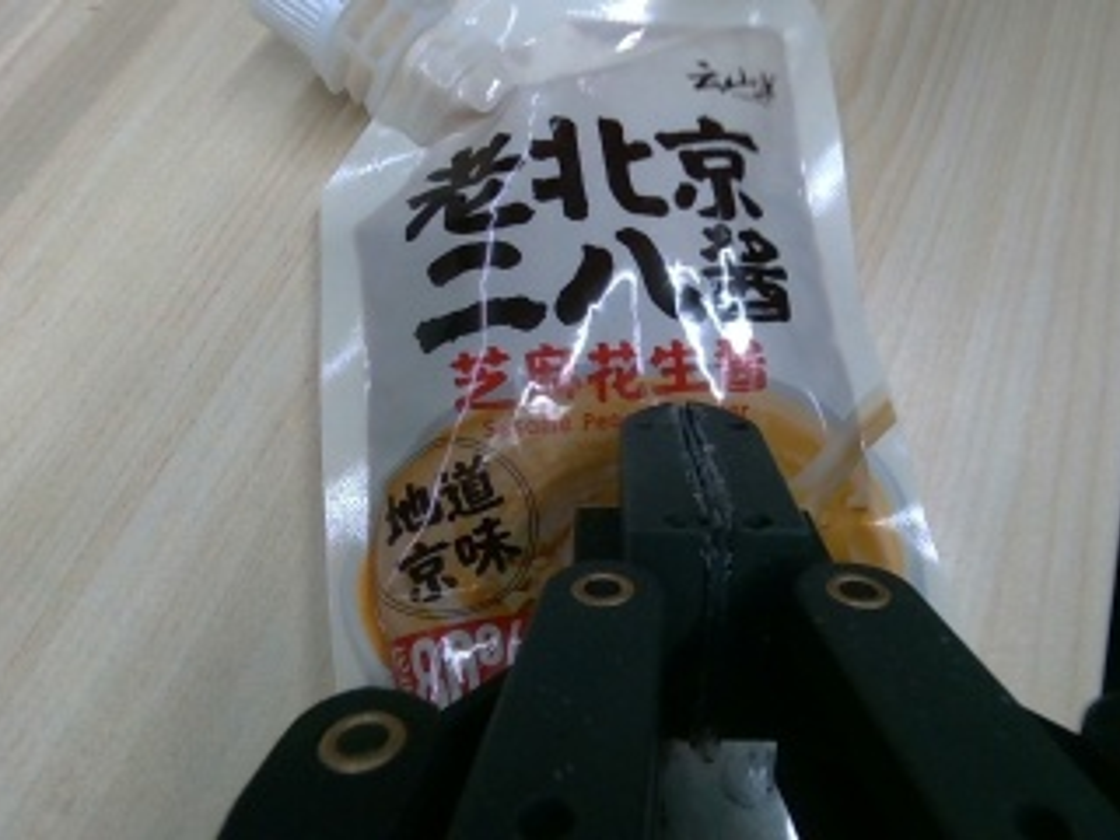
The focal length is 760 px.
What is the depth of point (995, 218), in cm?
14.9
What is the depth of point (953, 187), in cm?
15.1
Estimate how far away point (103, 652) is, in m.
0.10
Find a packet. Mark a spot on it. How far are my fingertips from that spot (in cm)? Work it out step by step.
Where the fingertips would meet: at (681, 471), depth ≈ 11.4 cm
Packet: at (586, 229), depth ≈ 11.5 cm
Forward = object depth − fingertip depth = 11.5 − 11.4 = 0.1 cm
Right of the fingertips ≈ -1.4 cm
Down from the fingertips ≈ -3.6 cm
Straight-line distance = √(forward² + right² + down²) = √(0.1² + (-1.4)² + (-3.6)²) = 3.9 cm
